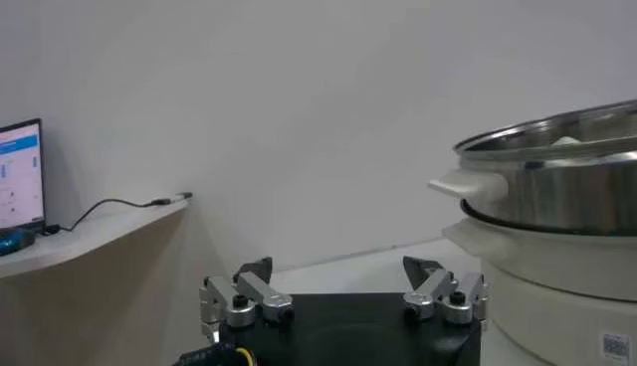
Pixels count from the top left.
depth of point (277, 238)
about 0.721 m
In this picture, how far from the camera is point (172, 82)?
about 0.678 m
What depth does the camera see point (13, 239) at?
about 0.482 m
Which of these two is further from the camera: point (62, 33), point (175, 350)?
point (175, 350)
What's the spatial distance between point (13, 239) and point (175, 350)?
about 0.454 m
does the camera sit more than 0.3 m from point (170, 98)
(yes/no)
yes
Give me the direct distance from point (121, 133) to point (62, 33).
about 0.234 m
